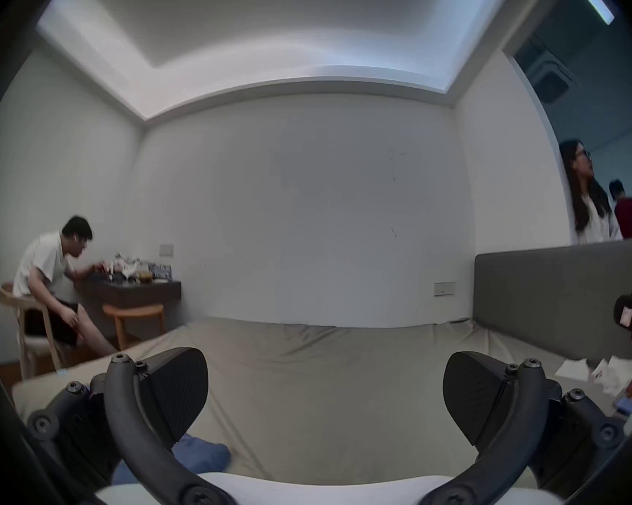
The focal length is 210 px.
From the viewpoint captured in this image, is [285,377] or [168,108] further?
[168,108]

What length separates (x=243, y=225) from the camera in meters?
1.45

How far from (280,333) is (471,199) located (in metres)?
1.69

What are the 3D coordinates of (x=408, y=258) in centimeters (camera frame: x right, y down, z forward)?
(62.5, 4.4, 133.1)

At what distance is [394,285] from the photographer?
1.33 meters

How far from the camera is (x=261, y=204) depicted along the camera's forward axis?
1.45 meters

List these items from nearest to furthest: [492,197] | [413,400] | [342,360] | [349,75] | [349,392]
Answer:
1. [413,400]
2. [349,392]
3. [342,360]
4. [492,197]
5. [349,75]

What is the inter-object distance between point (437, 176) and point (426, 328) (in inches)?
43.77

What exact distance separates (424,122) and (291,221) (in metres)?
1.38

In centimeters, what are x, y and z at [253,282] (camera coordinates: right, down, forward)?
(-44.0, 20.8, 142.0)

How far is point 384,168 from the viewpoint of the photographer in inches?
54.32

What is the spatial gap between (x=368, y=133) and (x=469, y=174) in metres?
0.89

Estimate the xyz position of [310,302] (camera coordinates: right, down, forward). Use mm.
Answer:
(-37, 336, 1376)

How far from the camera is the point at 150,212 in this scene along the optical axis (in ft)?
5.06

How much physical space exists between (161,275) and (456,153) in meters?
2.60

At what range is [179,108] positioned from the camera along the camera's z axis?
4.834 ft

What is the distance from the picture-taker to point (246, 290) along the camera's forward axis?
55.97 inches

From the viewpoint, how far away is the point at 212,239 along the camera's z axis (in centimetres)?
146.6

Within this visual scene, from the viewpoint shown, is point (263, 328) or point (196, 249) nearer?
point (263, 328)

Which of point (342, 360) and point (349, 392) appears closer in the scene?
point (349, 392)

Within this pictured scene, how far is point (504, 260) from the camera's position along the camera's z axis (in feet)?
2.96

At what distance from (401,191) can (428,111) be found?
88.1 cm

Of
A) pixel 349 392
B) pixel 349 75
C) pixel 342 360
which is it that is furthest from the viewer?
pixel 349 75
